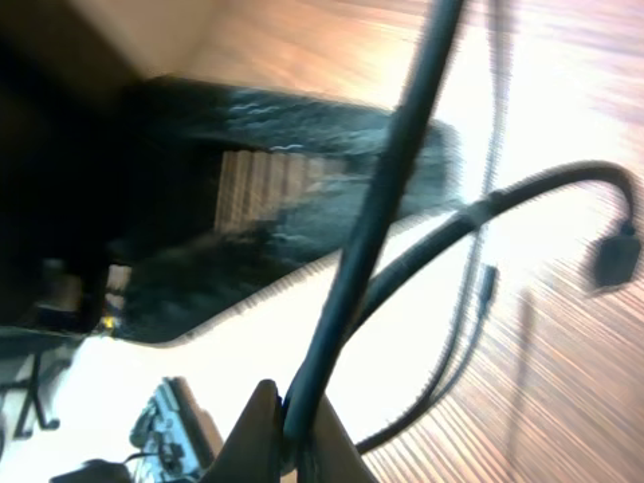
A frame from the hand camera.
Checking: how far is the point at [172, 462] from my camera right now?
A. 44.0 cm
B. 64.7 cm
A. 44.0 cm

Would you say the point at [604, 325] sits under 50 cm away from the camera?
A. Yes
B. No
A. Yes

I need the actual distance from the point at [277, 345] to the point at [604, 325], not the on-screen one.
A. 7.2 cm
B. 27.4 cm
C. 14.0 cm
D. 3.7 cm
B. 27.4 cm

Say which is more distant from the camera: the point at [230, 252] or the point at [607, 407].
A. the point at [607, 407]
B. the point at [230, 252]
A. the point at [607, 407]

How far away from the viewer does the point at [277, 317] sit?
A. 44.6 cm
B. 66.0 cm
A. 44.6 cm

